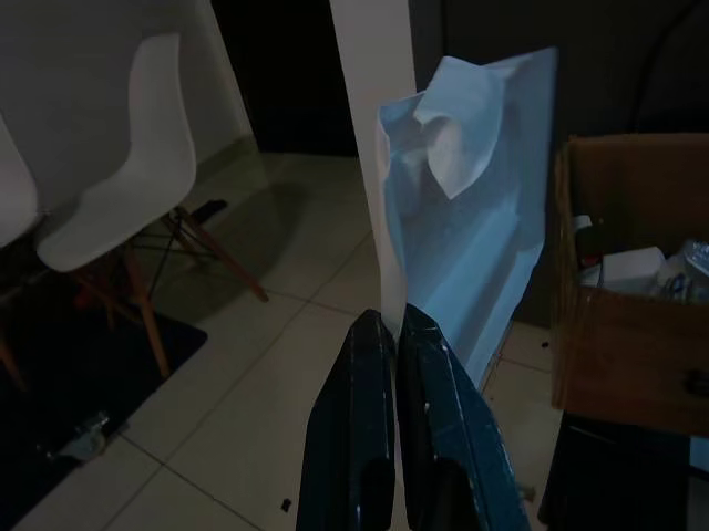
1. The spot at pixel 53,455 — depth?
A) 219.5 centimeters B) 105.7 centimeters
B) 105.7 centimeters
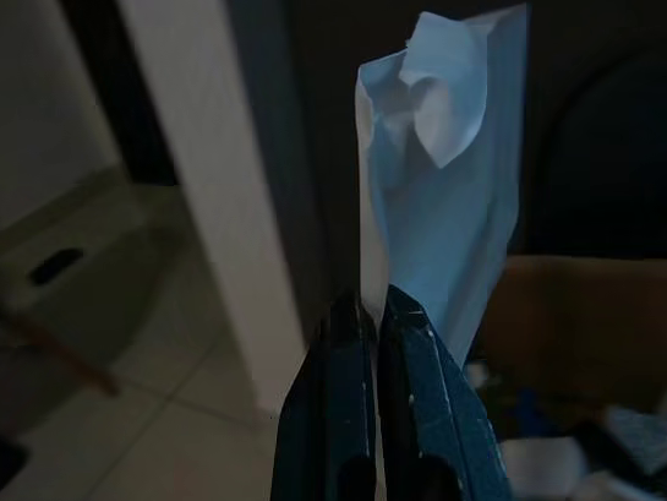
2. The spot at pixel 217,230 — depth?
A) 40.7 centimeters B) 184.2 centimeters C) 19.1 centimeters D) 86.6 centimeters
D) 86.6 centimeters
